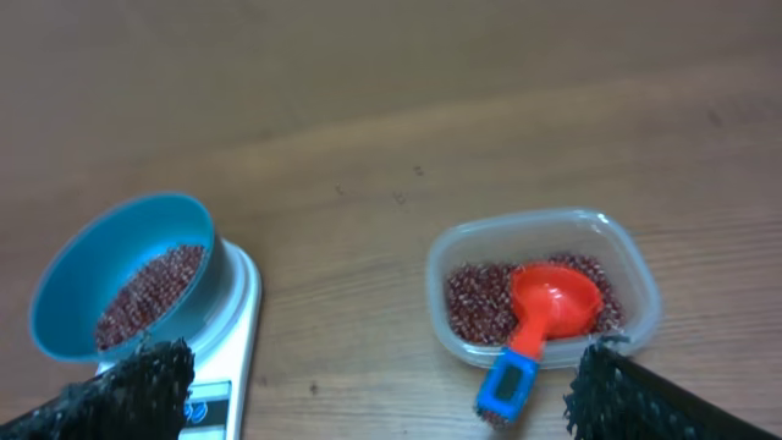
1. How far is the scale seen at (221,344) from my fingertips?
about 33.1cm
2. The orange scoop seen at (557,301) sideways from the fingers: how far?
13.9cm right
3. Say whether the arm needs to shift left or right to align with the bowl seen at (519,237).
right
4. find the forward offset of the orange scoop seen at (557,301) from the fingertips along the gripper's pointing direction
about 19.8cm
5. How far ahead along the tool axis is the bowl seen at (519,237) from the TCP?
about 23.4cm
